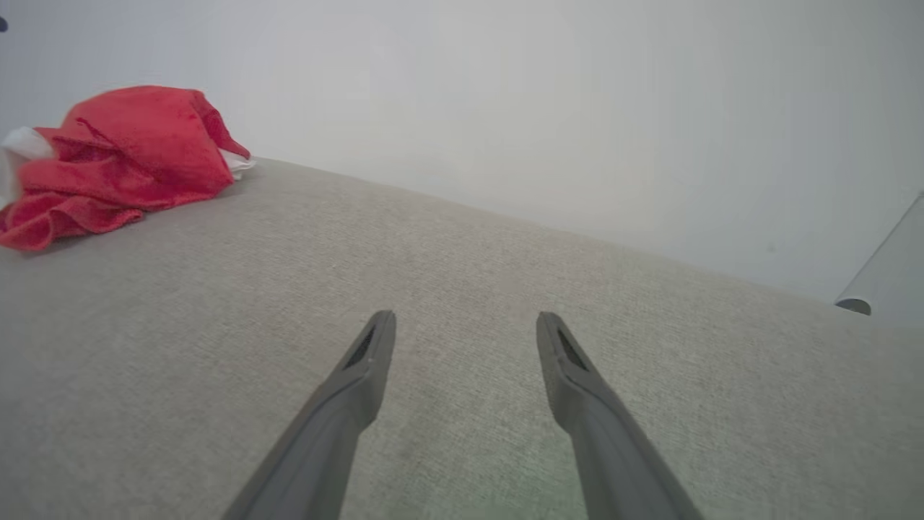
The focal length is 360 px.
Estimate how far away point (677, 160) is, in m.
0.46
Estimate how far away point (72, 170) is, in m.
0.26
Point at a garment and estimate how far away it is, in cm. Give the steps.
Pixel: (122, 150)
Edges: (93, 96), (133, 222)
Apparent size = √((133 - 93)² + (222 - 96)²) = 132 px
Physical size ≈ 11.1 cm
Distance from the camera = focal length · physical size / apparent size = 360 · 11.1 / 132 = 30.3 cm
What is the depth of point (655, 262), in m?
0.29
